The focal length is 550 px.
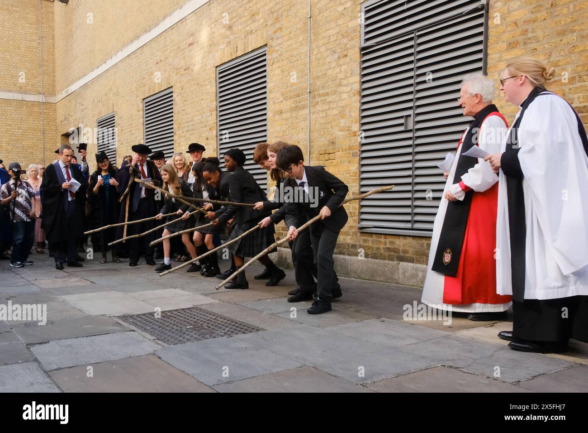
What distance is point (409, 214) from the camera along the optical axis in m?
7.31

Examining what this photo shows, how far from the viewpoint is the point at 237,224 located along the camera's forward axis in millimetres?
7219

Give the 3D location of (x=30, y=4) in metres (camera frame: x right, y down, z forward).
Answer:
(-11.26, -9.05, 23.70)

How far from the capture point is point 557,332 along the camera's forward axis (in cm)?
397

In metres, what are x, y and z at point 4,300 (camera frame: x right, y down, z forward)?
(-3.33, 0.97, 6.36)

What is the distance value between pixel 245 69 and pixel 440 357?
318 inches

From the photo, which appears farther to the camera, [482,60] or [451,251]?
[482,60]

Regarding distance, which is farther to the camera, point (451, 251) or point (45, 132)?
point (45, 132)

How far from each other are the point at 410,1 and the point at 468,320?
4.36 m

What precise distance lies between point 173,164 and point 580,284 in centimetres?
726

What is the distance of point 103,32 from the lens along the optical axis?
17859mm

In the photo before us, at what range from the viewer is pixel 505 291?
4.23 m

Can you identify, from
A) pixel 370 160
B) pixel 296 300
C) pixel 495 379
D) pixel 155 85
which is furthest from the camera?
pixel 155 85

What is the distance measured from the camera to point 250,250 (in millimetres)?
7254

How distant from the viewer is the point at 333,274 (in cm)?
599

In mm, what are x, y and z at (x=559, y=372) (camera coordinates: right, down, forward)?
(1720, 1011, 3584)

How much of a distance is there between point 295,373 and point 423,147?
4.37 meters

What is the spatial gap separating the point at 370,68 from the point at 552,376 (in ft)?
17.7

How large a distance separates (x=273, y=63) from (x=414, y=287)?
4965 millimetres

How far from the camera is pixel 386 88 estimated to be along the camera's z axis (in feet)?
25.1

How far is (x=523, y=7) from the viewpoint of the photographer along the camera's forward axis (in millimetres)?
5828

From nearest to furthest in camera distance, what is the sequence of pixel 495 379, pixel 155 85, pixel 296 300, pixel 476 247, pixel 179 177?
pixel 495 379
pixel 476 247
pixel 296 300
pixel 179 177
pixel 155 85
